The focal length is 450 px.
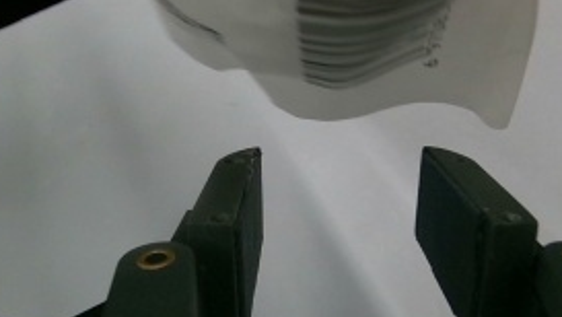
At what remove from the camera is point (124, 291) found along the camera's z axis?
65 mm

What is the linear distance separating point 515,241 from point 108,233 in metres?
0.17

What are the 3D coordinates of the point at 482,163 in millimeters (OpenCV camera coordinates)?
(82, 2, 177)

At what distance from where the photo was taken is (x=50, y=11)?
0.33m

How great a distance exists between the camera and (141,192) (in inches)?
8.08

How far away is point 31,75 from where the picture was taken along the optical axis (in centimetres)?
28.5

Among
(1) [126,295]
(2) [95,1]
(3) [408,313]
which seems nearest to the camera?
(1) [126,295]

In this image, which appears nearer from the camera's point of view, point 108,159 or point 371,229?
point 371,229

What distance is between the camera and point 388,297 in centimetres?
15.1

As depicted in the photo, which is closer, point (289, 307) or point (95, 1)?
point (289, 307)

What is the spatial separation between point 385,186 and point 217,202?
111 mm

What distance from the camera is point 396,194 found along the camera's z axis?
0.18 m

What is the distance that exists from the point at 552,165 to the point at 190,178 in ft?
0.50

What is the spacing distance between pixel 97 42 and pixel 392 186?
216mm

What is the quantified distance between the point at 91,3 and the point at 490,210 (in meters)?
0.33

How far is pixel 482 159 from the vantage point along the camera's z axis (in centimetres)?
17.8

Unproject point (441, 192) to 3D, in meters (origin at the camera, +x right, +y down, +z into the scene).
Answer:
(0.032, 0.007, 0.087)

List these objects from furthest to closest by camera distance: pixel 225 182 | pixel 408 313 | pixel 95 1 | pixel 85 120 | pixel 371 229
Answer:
1. pixel 95 1
2. pixel 85 120
3. pixel 371 229
4. pixel 408 313
5. pixel 225 182

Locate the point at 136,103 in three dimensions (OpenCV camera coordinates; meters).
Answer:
(-0.077, -0.029, 0.245)

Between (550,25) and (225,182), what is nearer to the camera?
(225,182)

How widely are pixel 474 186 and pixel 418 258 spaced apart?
3.31 inches

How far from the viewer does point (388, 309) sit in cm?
14.9

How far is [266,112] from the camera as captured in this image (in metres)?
0.22
